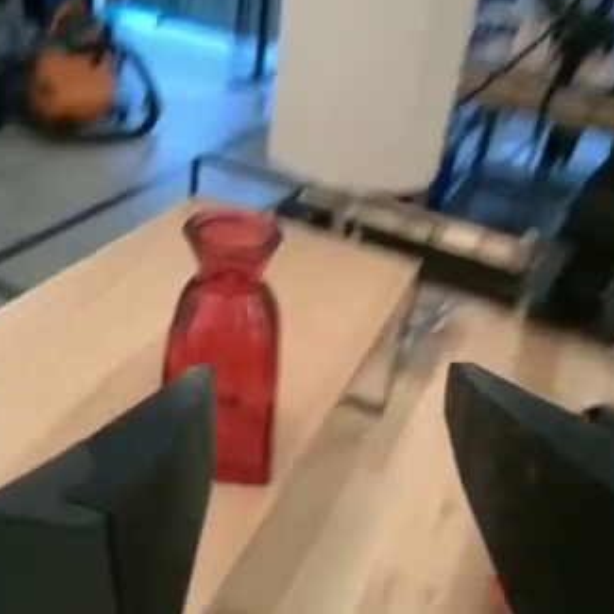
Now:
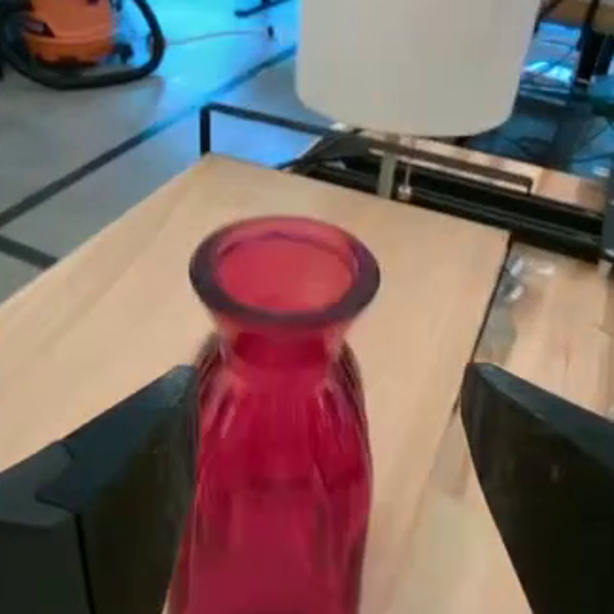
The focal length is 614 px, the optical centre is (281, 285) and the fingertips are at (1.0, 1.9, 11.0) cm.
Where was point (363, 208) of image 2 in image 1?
[313, 244]
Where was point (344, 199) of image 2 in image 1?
[299, 233]
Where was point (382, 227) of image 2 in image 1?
[323, 258]
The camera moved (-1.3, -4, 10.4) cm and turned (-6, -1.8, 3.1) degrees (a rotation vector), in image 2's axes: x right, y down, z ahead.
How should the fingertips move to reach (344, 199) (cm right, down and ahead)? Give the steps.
In image 1: (299, 233)
Lens distortion: small
With the camera's turn undone = (299, 233) rotated by (6, 1.8, -3.1) degrees = (314, 166)
Disparity in y = 166 - 199 = -33 px
Pixels from centre = 166 - 285 = -119 px
Depth = (focal length * move down - pixels from centre * move ahead) / disparity = (614 * (-4) - (-119) * 10.4) / (-33) = (-2456 - (-1237.6)) / (-33) = -1218.4 / (-33) = 36.9 cm
Right of the camera = (x - centre x) * depth / focal length = (344 - 281) * 36.9 / 614 = 3.8 cm
Down from the camera = (y - centre y) * depth / focal length = (199 - 285) * 36.9 / 614 = -5.2 cm
From the fingertips = (right, down, depth) - fingertips = (3.8, -5.2, 36.9) - (1.0, 1.9, 11.0) = (2.8, -7.1, 25.9) cm
Would closing now pinch that exact spot? no
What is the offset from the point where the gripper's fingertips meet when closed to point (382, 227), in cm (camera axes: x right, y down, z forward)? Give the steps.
In image 1: (323, 258)
Lens distortion: small
With the camera's turn undone = (323, 258) rotated by (6, 1.8, -3.1) degrees = (340, 190)
Disparity in x = 340 - 382 = -42 px
Pixels from centre = 340 - 281 = 59 px
Depth = (focal length * move right - pixels from centre * move ahead) / disparity = (614 * (-1.3) - 59 * 10.4) / (-42) = (-798.2 - 613.6) / (-42) = -1411.8 / (-42) = 33.6 cm
Right of the camera = (x - centre x) * depth / focal length = (382 - 281) * 33.6 / 614 = 5.5 cm
Down from the camera = (y - centre y) * depth / focal length = (227 - 285) * 33.6 / 614 = -3.2 cm
From the fingertips = (right, down, depth) - fingertips = (5.5, -3.2, 33.6) - (1.0, 1.9, 11.0) = (4.5, -5.1, 22.6) cm
Would closing now pinch that exact spot? no
